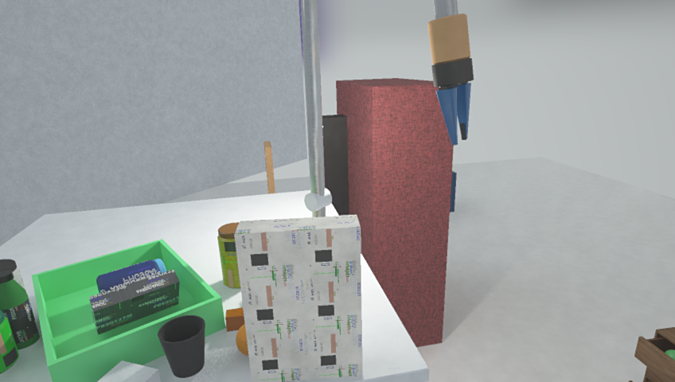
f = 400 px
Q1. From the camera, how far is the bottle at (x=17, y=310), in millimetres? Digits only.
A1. 790

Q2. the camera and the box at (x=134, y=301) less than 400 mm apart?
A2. no

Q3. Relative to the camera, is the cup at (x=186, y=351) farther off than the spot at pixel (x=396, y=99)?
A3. no

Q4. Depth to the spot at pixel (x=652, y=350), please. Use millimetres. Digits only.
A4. 1384

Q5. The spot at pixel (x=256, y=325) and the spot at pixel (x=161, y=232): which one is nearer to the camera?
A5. spot at pixel (x=256, y=325)

